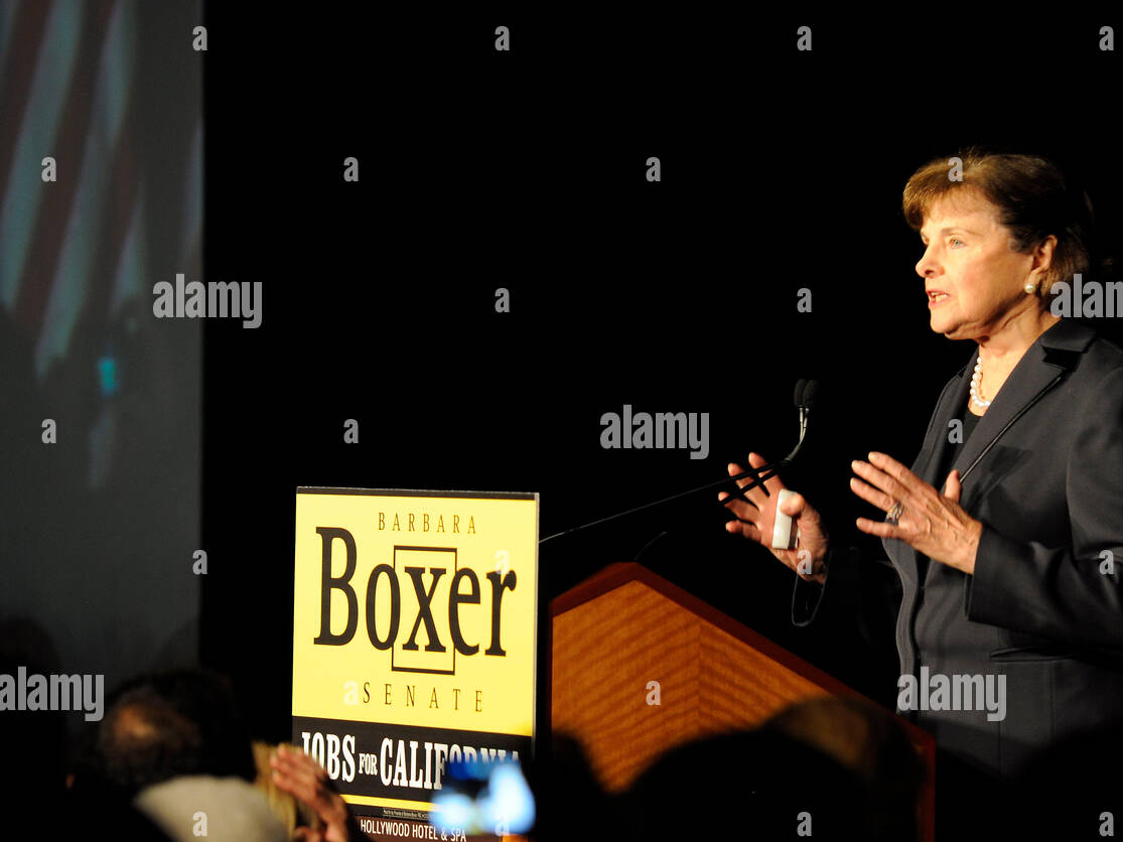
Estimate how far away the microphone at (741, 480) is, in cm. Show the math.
Edges: (545, 544), (814, 379)
Real size parallel to the image plane ≈ 33.5 cm
Size in pixels = √((814 − 545)² + (544 − 379)²) = 316 px
Focal length ≈ 5300 px
Depth = focal length × real size / size in pixels = 5300 × 33.5 / 316 = 561.9 cm
